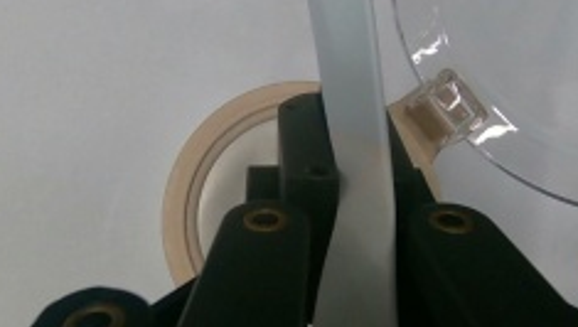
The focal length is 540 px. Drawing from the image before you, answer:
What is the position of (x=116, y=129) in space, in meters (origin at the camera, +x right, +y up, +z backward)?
(-0.078, 0.016, -0.241)

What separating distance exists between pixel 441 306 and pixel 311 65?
0.643 feet

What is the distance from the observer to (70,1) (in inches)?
9.63

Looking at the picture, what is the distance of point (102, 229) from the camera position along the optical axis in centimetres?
23.6

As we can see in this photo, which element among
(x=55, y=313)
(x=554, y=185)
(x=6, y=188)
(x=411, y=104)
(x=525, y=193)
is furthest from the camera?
(x=525, y=193)

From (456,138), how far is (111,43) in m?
0.168

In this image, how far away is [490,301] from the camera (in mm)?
63

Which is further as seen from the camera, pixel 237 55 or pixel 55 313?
pixel 237 55

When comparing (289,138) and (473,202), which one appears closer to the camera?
(289,138)

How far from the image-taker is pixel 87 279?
234 millimetres

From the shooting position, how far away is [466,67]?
13.7 centimetres

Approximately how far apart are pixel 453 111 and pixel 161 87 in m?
0.146

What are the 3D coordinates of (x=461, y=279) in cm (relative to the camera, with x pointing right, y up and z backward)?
(2.2, -1.5, -6.7)

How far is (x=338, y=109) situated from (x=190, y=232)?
68mm

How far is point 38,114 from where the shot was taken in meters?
0.239

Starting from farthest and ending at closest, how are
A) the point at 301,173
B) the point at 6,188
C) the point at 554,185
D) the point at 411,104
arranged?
the point at 6,188, the point at 411,104, the point at 554,185, the point at 301,173

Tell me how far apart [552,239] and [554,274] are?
0.016 metres

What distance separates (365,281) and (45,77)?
0.208 meters

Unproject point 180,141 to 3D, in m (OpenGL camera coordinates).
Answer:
(-0.049, 0.010, -0.243)

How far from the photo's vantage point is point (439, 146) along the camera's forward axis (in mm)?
154

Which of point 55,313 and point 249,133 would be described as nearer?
point 55,313

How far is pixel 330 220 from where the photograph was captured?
87 millimetres

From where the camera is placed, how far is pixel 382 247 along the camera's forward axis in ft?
0.273
